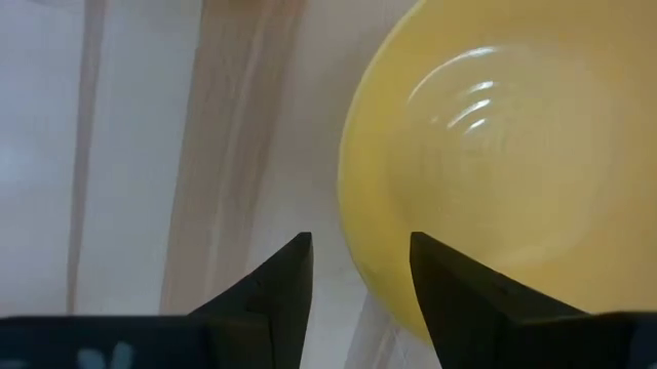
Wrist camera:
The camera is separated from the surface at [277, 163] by 13.6cm.
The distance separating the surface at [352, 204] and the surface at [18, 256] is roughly 15.9cm.
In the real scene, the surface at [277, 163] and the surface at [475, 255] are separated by 8.8cm, point to point.
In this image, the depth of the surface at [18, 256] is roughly 15.0cm.
